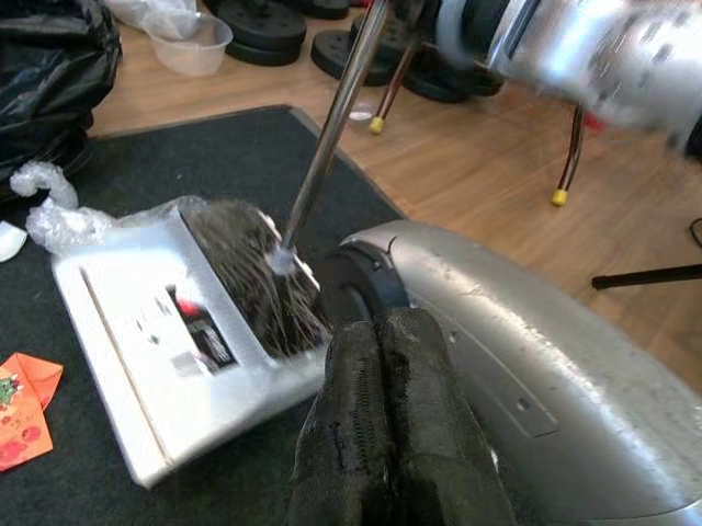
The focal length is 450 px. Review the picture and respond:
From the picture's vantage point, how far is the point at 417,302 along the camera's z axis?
0.276m

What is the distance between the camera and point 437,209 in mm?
855

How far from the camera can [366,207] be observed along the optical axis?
0.792 m

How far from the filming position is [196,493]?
16.83 inches

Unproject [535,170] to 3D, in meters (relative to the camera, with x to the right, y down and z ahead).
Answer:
(0.403, -0.219, 1.011)

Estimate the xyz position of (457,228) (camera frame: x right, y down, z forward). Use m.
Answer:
(0.189, -0.073, 0.844)

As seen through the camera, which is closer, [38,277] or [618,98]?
[618,98]

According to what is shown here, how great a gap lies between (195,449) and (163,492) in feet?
0.254

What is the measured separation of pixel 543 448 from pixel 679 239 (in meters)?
0.984

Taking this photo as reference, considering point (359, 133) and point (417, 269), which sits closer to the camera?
point (417, 269)

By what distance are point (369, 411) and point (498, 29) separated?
235 millimetres

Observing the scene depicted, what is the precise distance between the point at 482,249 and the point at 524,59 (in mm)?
110

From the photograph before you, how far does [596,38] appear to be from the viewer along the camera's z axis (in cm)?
21.4

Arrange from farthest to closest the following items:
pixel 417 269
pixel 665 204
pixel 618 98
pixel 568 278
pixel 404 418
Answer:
pixel 665 204, pixel 568 278, pixel 417 269, pixel 618 98, pixel 404 418

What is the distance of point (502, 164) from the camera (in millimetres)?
987

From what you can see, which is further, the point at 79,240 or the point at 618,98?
the point at 79,240

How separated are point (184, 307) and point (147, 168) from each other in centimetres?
32.0

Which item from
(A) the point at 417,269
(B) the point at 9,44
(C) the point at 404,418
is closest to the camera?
(C) the point at 404,418

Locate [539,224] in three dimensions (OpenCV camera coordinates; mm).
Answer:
(370, -88, 913)

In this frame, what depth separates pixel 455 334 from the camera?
26.0 cm

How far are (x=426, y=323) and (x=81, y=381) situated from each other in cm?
48.7

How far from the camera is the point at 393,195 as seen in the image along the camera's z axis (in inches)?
33.08

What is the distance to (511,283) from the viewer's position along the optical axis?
0.839 ft
